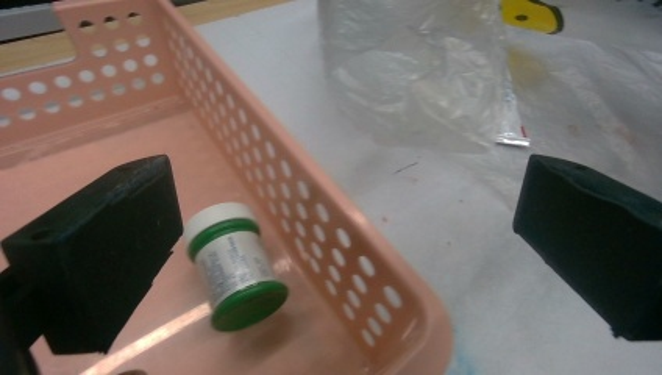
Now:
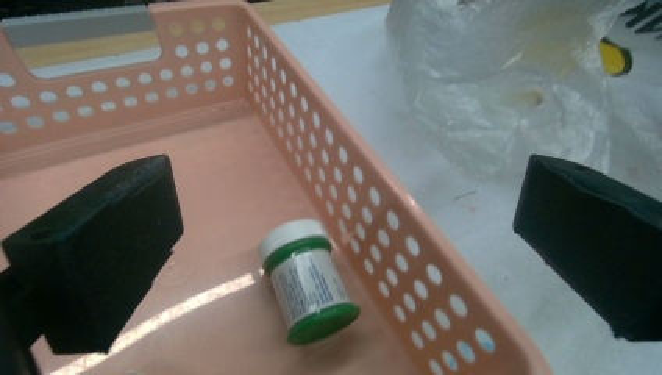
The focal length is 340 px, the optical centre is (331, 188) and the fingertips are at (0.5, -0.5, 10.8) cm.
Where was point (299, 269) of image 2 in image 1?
[219, 252]
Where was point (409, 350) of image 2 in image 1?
[345, 323]
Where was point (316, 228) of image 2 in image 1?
[239, 211]
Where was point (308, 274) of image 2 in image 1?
[227, 256]
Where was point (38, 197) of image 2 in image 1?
out of view
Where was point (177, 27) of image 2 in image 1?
[87, 23]
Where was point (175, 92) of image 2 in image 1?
[101, 94]
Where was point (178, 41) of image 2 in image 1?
[92, 39]
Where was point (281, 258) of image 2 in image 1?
[204, 242]
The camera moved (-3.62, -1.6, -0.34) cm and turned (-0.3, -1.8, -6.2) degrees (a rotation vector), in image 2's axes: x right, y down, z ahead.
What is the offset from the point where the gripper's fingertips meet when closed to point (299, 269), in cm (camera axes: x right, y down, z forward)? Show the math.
Match in image 1: (219, 252)
Lens distortion: small
With the camera's turn undone = (219, 252) rotated by (0.3, 1.8, 6.2) degrees = (225, 238)
Shift in x = 225 - 299 = -74 px
Pixels from centre = 225 - 331 = -106 px
Depth = (focal length * move right - pixels from centre * move ahead) / shift = (340 * (-3.62) - (-106) * (-0.34)) / (-74) = (-1230.8 - 36.04) / (-74) = -1266.84 / (-74) = 17.1 cm
Right of the camera = (x - centre x) * depth / focal length = (299 - 331) * 17.1 / 340 = -1.6 cm
Down from the camera = (y - centre y) * depth / focal length = (269 - 188) * 17.1 / 340 = 4.1 cm
Offset = (right, down, depth) - fingertips = (-1.6, 4.1, 17.1) - (0.5, -0.5, 10.8) = (-2.1, 4.6, 6.3) cm
If I closed now, would that point be between the fingertips? no
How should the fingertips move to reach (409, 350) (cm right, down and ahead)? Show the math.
Match in image 1: (345, 323)
Lens distortion: small
With the camera's turn undone = (345, 323) rotated by (0.3, 1.8, 6.2) degrees = (341, 322)
Shift in x = 341 - 409 = -68 px
Pixels from centre = 341 - 331 = 10 px
Depth = (focal length * move right - pixels from centre * move ahead) / shift = (340 * (-3.62) - 10 * (-0.34)) / (-68) = (-1230.8 - (-3.4)) / (-68) = -1227.4 / (-68) = 18.1 cm
Right of the camera = (x - centre x) * depth / focal length = (409 - 331) * 18.1 / 340 = 4.2 cm
Down from the camera = (y - centre y) * depth / focal length = (350 - 188) * 18.1 / 340 = 8.6 cm
Offset = (right, down, depth) - fingertips = (4.2, 8.6, 18.1) - (0.5, -0.5, 10.8) = (3.7, 9.1, 7.3) cm
If I closed now, would that point be between the fingertips? no
